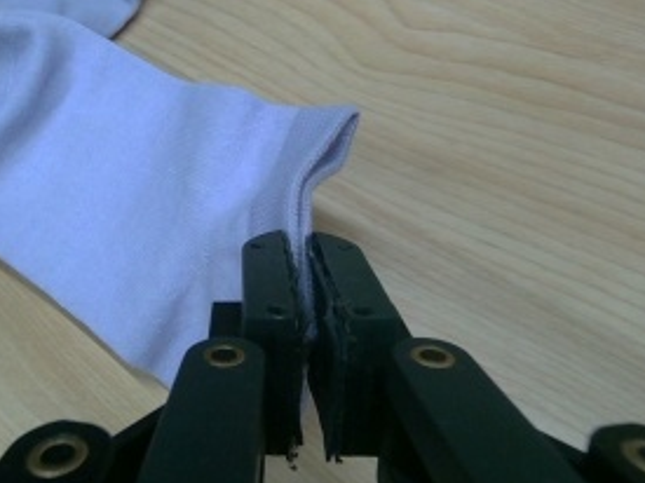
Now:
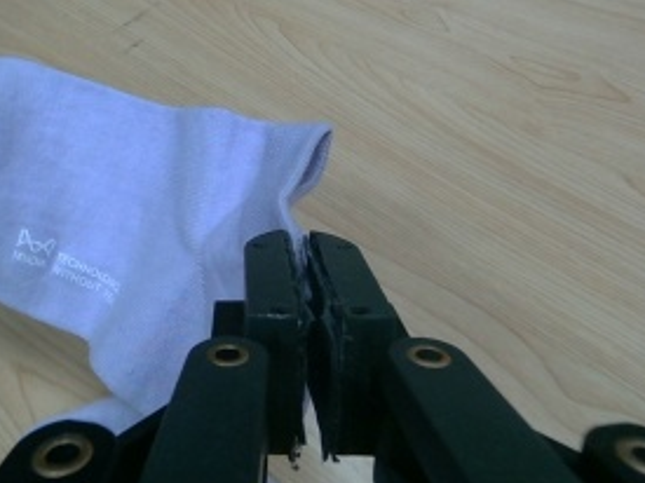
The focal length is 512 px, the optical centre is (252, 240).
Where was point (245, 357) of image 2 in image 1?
on the gripper
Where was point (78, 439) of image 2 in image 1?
on the gripper
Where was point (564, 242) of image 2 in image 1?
out of view
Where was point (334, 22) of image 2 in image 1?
out of view
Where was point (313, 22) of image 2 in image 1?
out of view
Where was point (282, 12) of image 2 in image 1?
out of view
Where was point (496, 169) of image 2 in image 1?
out of view
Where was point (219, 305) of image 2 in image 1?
on the gripper
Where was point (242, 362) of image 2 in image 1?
on the gripper
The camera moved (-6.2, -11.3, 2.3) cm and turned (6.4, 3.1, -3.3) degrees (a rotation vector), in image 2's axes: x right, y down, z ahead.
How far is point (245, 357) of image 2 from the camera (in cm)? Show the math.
Same point in image 1: it moves with the camera, so can't triangulate
Depth ≈ 7.1 cm
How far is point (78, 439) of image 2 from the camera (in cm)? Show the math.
Same point in image 1: it moves with the camera, so can't triangulate
Depth ≈ 5.9 cm
